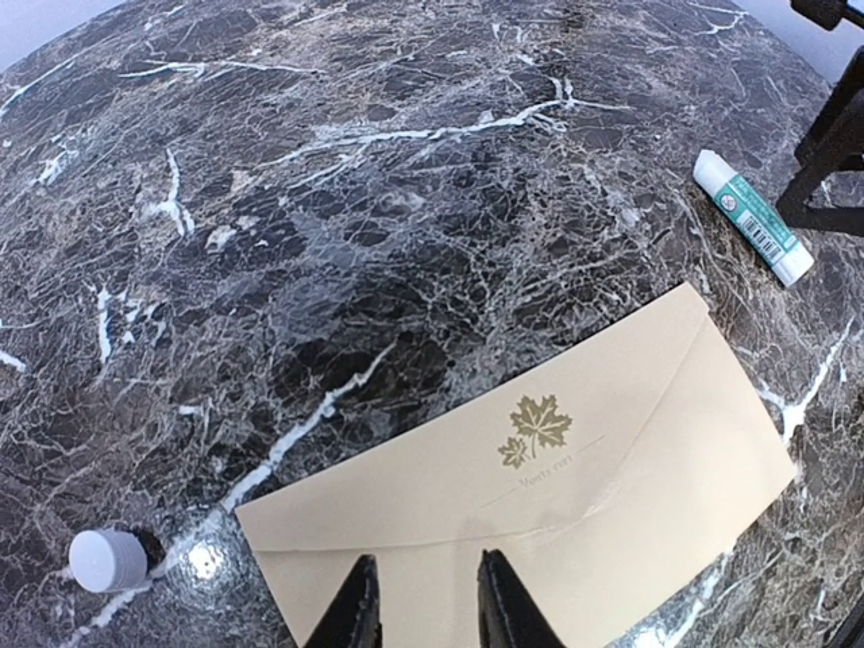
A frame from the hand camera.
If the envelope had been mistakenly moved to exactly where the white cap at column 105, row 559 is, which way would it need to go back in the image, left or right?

Right.

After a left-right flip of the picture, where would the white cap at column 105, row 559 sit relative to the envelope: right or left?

Right.

